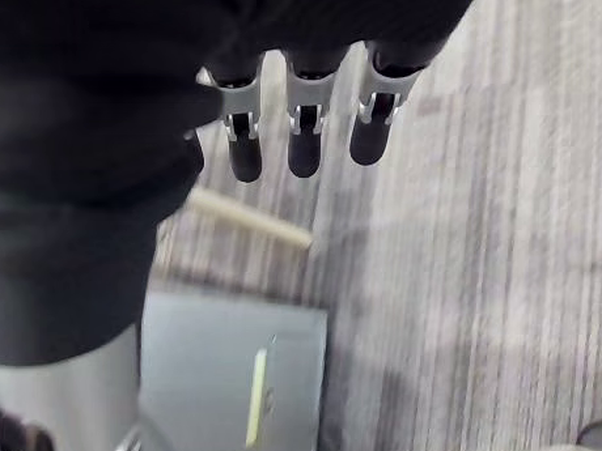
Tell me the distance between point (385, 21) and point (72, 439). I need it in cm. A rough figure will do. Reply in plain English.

The vector from point (385, 21) to point (72, 439) has a length of 11 cm.

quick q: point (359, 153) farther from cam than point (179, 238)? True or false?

false

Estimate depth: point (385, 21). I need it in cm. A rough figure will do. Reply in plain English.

The camera sees point (385, 21) at a depth of 9 cm.

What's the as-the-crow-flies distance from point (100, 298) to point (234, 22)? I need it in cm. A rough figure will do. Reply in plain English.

Going straight from point (100, 298) to point (234, 22) covers 5 cm.

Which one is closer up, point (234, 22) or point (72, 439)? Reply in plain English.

Between point (72, 439) and point (234, 22), the nearer to the camera turns out to be point (234, 22).

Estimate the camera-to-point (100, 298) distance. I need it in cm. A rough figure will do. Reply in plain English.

Point (100, 298) appears at a camera distance of 7 cm.

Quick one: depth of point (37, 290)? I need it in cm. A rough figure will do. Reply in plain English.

In camera coordinates, point (37, 290) has a depth of 6 cm.

